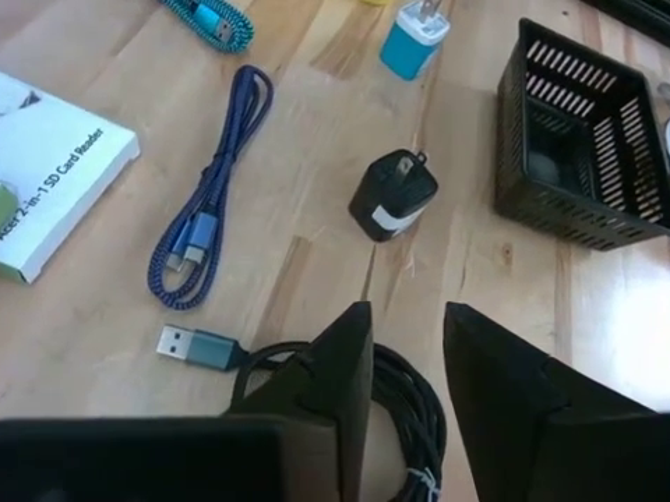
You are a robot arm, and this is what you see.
In camera coordinates, the small dark charger has a depth of 231 millimeters.
The small dark charger at (x=394, y=195) and the blue-white plug at (x=415, y=39) sit about 139 millimeters from each other.
From the image, the width of the small dark charger is estimated at 51 millimeters.
